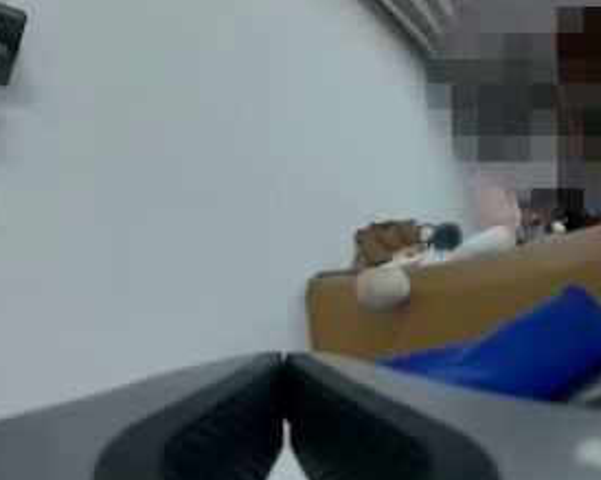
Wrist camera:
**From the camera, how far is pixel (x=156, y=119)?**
Depth: 65 cm.

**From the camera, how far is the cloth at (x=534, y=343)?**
Depth: 11 cm.

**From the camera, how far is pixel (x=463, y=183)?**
Depth: 290 cm.

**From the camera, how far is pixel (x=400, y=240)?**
Depth: 110 cm.

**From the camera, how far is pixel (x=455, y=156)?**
Depth: 288 cm.

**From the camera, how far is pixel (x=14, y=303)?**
Depth: 40 cm.

